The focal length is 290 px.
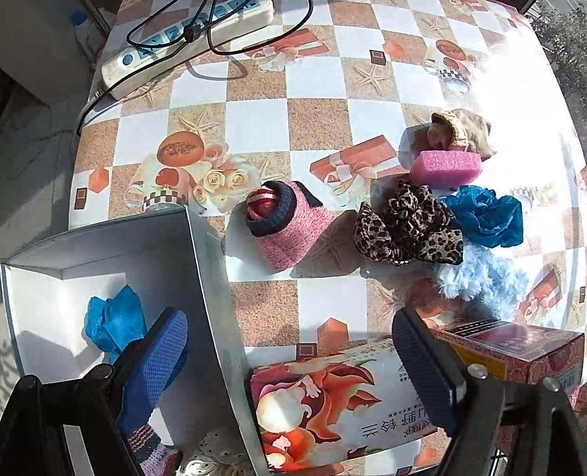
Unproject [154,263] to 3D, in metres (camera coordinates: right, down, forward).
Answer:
(-0.135, 0.025, 0.263)

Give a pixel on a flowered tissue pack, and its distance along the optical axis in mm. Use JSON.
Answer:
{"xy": [334, 402], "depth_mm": 198}

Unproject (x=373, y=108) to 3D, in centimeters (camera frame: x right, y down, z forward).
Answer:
(8.9, -14.3, 29.4)

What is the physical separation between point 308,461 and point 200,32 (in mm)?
425

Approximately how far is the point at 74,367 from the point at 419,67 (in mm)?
544

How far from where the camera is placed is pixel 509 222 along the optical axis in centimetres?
21.4

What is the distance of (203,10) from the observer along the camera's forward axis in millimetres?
271

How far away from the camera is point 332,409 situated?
0.196 metres

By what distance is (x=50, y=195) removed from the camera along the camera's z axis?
31.79 inches

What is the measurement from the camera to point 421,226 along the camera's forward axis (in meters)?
0.239

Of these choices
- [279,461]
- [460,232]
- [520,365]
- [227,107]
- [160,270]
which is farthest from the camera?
[227,107]

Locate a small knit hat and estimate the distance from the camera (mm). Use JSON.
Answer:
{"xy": [155, 455], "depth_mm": 204}

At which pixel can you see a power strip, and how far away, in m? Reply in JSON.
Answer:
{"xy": [224, 33], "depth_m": 0.280}

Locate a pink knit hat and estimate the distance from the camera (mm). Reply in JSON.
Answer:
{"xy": [286, 226], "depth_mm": 234}

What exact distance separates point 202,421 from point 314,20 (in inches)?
19.31

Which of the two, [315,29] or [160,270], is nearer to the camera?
[160,270]

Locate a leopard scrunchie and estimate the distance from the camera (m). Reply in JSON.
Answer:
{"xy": [405, 226], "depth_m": 0.239}

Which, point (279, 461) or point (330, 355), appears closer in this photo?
point (279, 461)

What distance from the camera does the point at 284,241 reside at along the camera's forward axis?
24.4cm

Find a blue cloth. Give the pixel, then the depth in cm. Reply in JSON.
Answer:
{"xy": [112, 322], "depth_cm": 20.7}

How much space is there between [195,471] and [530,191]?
500mm

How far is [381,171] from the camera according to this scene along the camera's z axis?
286 mm

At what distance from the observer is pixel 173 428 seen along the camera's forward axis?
24.3cm
